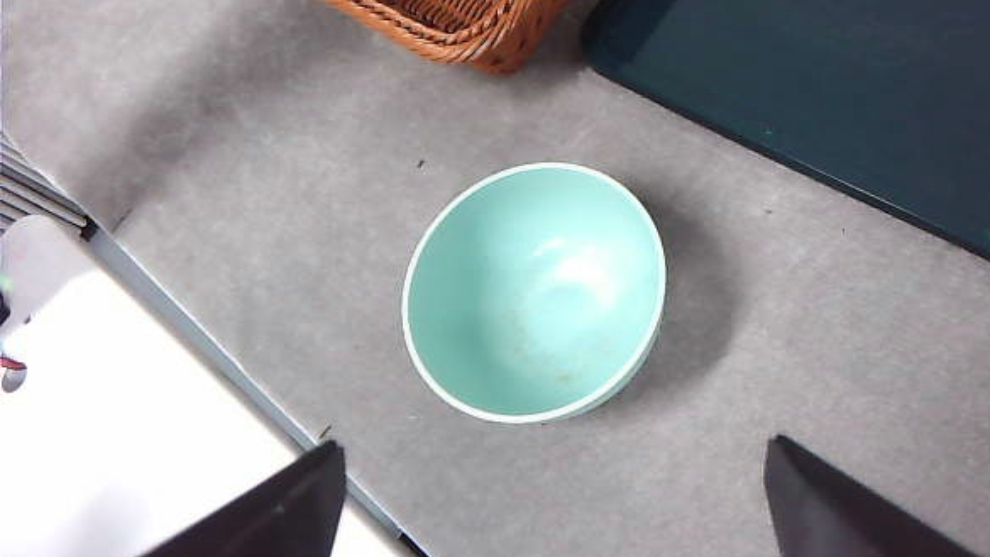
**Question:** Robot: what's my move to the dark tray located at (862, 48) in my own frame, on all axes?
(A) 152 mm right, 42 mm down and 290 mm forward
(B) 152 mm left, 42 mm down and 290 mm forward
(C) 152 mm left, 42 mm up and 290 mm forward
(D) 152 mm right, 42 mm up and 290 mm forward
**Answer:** D

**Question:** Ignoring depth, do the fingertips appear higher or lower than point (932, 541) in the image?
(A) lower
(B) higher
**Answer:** B

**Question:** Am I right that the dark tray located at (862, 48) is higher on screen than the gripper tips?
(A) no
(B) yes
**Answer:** B

